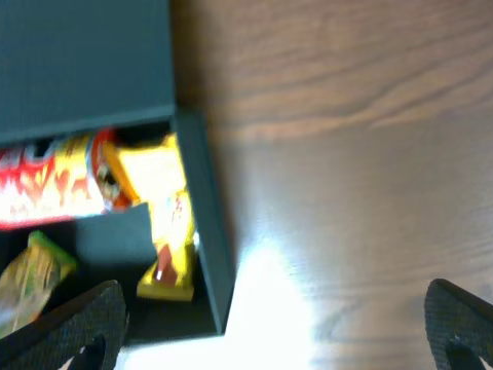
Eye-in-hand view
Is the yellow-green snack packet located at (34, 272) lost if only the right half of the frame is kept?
yes

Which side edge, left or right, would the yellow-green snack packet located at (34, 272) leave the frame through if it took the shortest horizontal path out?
left

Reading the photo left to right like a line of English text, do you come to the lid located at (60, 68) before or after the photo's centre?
before

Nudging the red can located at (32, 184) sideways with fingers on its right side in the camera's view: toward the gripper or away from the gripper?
away from the gripper

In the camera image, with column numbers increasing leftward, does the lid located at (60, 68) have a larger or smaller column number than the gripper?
larger

